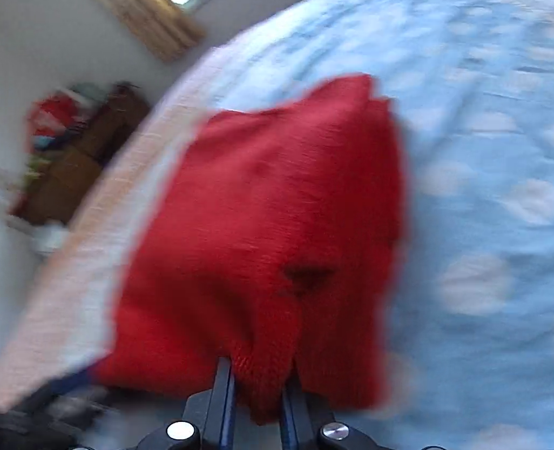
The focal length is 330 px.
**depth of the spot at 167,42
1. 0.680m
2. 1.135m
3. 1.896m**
3. 1.896m

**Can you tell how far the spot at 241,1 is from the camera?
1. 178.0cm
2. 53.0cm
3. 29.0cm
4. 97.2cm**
1. 178.0cm

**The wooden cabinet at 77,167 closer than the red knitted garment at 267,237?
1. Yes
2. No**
2. No

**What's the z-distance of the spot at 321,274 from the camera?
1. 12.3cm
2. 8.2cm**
1. 12.3cm

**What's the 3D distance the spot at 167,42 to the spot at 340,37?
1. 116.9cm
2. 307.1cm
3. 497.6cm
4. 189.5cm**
4. 189.5cm

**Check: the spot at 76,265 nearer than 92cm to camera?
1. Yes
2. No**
1. Yes

